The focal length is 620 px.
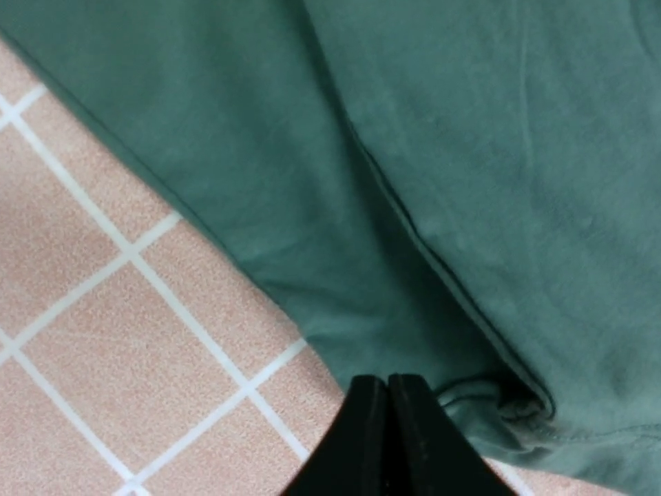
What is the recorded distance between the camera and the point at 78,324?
6.72 inches

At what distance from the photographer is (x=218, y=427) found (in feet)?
0.558

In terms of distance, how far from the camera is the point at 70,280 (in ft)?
0.560

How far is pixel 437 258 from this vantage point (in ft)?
0.518

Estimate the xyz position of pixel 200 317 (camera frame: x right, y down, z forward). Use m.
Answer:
(-0.035, 0.019, 0.170)

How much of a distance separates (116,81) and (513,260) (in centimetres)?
11.6

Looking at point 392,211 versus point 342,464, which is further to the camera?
point 392,211

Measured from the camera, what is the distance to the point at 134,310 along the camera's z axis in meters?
0.170

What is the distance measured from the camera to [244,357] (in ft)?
0.557

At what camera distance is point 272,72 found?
0.169m

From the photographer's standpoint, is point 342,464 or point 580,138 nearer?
point 342,464

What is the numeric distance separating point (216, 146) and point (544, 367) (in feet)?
0.346

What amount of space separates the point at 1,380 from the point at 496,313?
5.22 inches

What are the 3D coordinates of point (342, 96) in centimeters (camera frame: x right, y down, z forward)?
(0.3, -4.0, 16.7)

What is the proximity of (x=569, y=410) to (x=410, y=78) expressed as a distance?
97mm

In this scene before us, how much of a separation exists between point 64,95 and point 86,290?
0.170ft

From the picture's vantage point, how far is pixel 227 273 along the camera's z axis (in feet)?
0.558

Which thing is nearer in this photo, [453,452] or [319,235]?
[453,452]

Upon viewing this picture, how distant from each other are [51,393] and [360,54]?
0.122 metres

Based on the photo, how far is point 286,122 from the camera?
0.553 ft

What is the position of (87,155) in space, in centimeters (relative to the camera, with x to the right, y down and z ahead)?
(-6.4, -2.5, 17.1)
